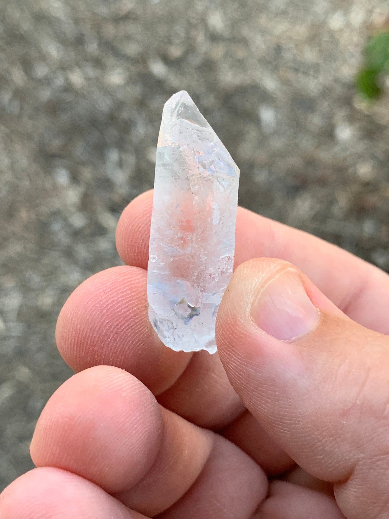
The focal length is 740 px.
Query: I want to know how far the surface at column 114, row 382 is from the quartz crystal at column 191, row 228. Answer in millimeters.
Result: roughly 26 mm
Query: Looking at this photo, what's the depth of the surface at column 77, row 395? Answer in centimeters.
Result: The camera is 11.2 cm from the surface at column 77, row 395.
